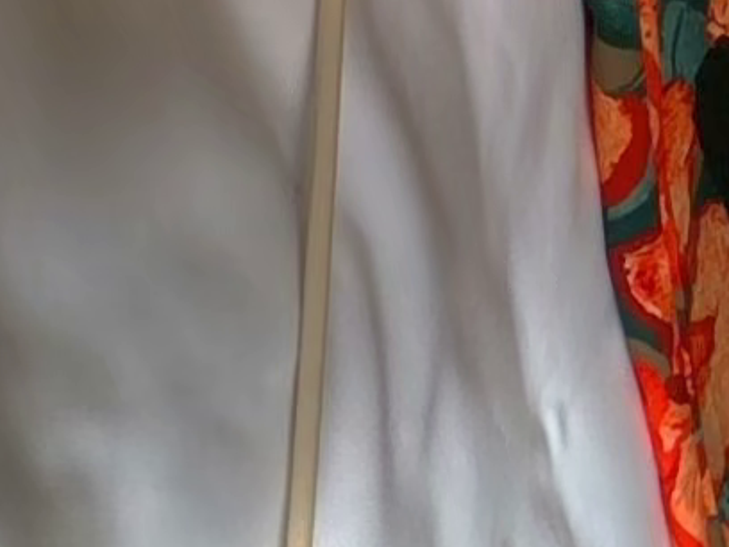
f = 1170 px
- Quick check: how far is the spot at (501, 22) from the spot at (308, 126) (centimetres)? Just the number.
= 7.5
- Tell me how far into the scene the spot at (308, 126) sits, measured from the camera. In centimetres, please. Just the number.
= 18.8
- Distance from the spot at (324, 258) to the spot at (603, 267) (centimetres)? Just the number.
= 13.5
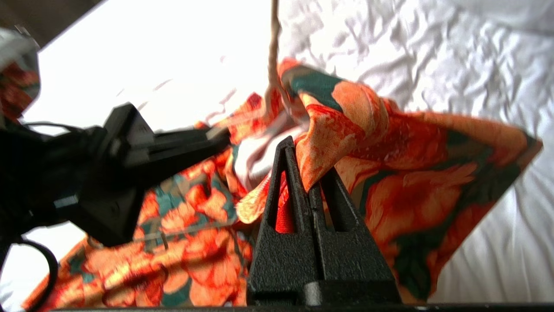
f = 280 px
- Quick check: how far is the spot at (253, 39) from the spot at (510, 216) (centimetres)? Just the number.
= 61.6
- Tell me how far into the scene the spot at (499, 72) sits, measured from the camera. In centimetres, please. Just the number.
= 61.6
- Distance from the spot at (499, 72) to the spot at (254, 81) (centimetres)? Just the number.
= 54.4
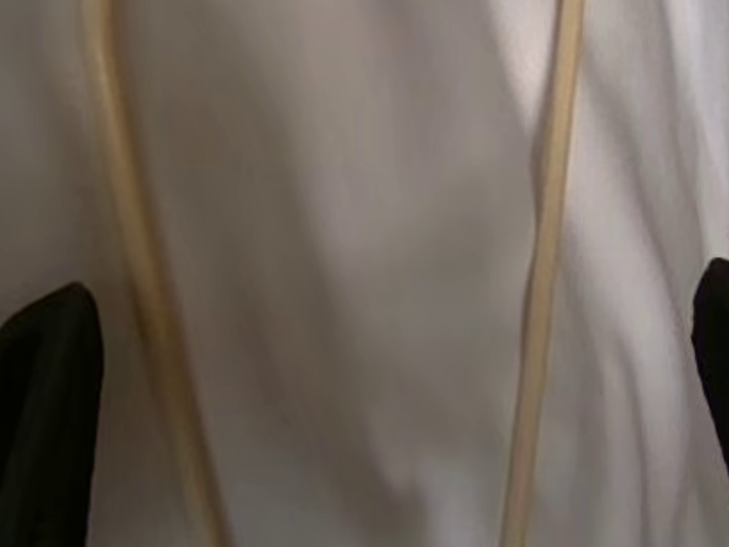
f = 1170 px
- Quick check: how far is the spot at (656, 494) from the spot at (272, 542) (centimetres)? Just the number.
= 12.0
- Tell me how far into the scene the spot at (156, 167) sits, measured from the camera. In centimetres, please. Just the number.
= 13.9
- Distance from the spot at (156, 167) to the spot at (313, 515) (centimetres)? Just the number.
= 5.4
